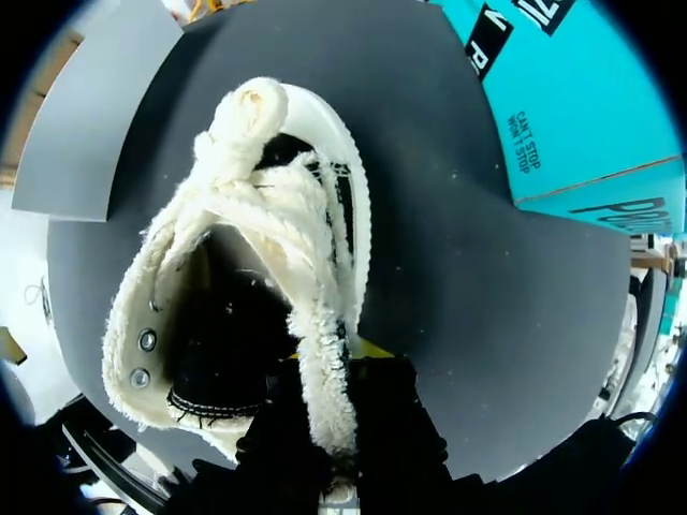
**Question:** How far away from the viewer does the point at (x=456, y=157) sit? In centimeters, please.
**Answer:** The camera is 14.1 cm from the point at (x=456, y=157).

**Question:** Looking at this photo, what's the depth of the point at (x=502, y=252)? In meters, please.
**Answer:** Roughly 0.142 m from the viewpoint.

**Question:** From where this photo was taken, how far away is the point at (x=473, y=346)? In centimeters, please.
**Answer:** Estimated at 14.3 cm.

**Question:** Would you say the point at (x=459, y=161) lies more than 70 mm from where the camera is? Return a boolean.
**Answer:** True

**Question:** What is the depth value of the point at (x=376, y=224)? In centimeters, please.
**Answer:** The camera is 14.3 cm from the point at (x=376, y=224).

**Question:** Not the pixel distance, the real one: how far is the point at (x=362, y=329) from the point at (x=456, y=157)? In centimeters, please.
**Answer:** I get 14.0 cm.

